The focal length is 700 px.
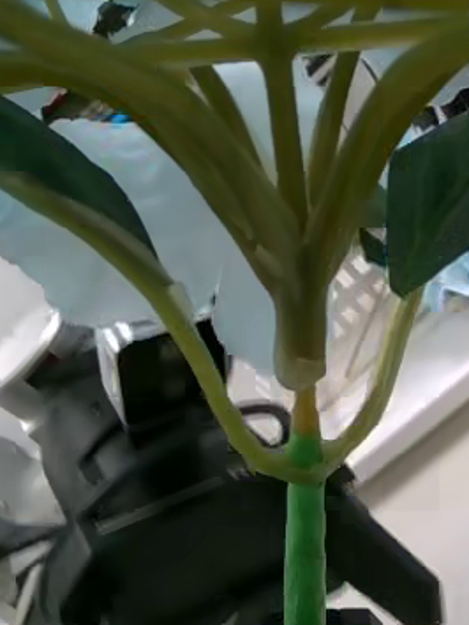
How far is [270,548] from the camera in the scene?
254 millimetres

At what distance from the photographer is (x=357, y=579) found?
24.1 centimetres

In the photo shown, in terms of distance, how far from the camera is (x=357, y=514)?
24.9cm

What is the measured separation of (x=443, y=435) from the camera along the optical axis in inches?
23.59

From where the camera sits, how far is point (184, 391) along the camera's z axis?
0.264m

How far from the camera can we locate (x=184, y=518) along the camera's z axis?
0.824 ft

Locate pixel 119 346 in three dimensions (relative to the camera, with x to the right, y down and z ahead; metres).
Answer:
(-0.038, 0.011, 0.238)

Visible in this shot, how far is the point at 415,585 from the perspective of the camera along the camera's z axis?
230mm

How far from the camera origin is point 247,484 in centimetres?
25.8

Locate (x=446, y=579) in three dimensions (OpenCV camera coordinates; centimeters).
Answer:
(15.2, 19.1, 49.1)

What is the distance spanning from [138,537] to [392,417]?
450mm

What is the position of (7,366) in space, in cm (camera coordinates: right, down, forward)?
(-13.4, 3.2, 42.3)

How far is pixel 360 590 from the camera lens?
241mm
